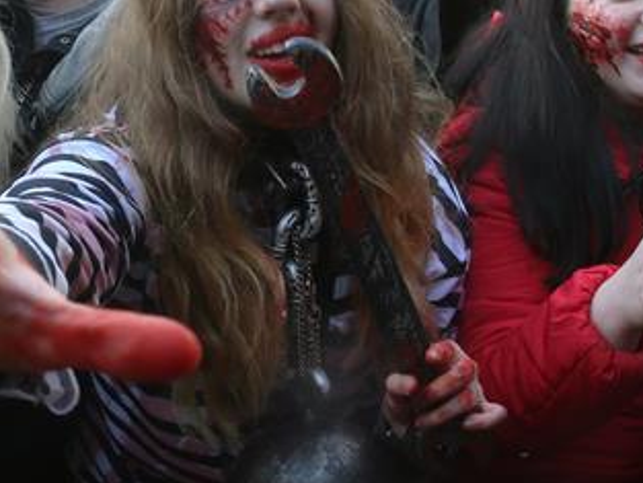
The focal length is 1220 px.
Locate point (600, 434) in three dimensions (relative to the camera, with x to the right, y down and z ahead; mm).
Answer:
(506, 351, 2289)

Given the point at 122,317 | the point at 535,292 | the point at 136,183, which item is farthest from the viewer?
the point at 535,292

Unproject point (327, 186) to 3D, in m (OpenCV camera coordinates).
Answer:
(0.01, -0.09, 1.89)

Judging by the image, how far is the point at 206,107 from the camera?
6.20 ft

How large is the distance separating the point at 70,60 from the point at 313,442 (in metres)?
1.09

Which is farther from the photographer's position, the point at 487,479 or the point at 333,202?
the point at 487,479

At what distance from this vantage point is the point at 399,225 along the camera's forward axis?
2.00 metres

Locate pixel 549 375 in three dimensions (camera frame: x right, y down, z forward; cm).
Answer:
(36, 21, 200)

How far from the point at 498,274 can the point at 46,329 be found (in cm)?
130

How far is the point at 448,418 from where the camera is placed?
5.97 feet

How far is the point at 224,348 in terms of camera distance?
181 centimetres

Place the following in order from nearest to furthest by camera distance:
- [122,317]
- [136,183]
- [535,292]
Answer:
[122,317]
[136,183]
[535,292]

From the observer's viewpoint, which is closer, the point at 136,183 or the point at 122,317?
the point at 122,317

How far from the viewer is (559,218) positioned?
2231 mm

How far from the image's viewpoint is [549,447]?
83.7 inches

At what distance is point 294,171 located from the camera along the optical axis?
1.92 metres

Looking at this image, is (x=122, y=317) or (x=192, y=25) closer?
(x=122, y=317)

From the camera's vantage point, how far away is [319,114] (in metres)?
1.88

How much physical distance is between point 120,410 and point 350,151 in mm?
570

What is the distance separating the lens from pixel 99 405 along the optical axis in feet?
6.80

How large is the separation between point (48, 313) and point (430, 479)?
1081 mm

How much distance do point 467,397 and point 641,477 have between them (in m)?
0.70

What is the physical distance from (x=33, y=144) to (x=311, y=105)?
831 millimetres
